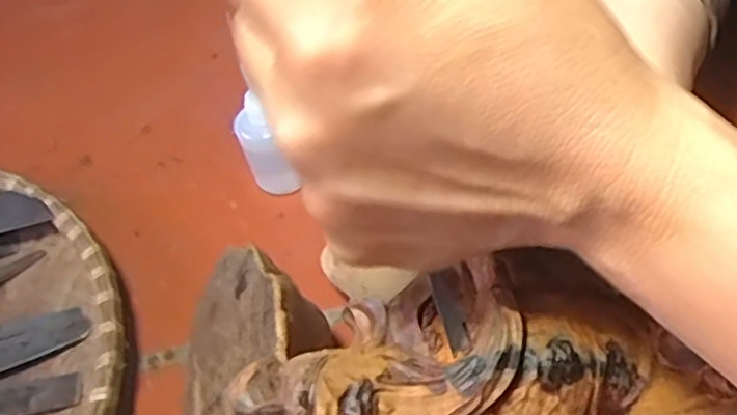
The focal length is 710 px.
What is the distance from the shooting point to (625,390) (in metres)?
0.21

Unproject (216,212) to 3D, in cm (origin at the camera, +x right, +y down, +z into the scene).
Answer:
(-9.0, 0.1, 45.4)

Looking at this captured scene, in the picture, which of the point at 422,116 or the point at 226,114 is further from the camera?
the point at 226,114

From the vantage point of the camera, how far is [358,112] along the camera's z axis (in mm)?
146

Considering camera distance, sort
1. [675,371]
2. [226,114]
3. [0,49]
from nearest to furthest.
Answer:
[675,371] < [226,114] < [0,49]

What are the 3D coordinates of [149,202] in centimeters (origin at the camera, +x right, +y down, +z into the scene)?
(-13.1, -0.5, 46.2)

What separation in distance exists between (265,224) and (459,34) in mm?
314

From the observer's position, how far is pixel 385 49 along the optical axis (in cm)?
14.2

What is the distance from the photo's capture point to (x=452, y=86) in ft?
0.47

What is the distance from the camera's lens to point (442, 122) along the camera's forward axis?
0.15 meters

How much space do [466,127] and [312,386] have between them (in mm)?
87

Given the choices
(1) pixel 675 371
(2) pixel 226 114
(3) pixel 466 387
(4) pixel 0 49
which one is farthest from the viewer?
(4) pixel 0 49

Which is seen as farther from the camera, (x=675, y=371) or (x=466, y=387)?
(x=675, y=371)

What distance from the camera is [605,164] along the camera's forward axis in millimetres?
148

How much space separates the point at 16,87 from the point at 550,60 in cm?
50.9

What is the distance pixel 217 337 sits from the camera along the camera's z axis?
284 mm

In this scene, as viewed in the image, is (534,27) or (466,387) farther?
(466,387)

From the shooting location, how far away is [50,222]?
0.44 metres

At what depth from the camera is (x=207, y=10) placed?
1.950 feet

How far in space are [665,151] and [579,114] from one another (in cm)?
2.0

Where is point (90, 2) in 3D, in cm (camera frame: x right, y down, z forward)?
(-22.6, -17.3, 61.5)

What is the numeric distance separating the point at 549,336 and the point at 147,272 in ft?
0.93
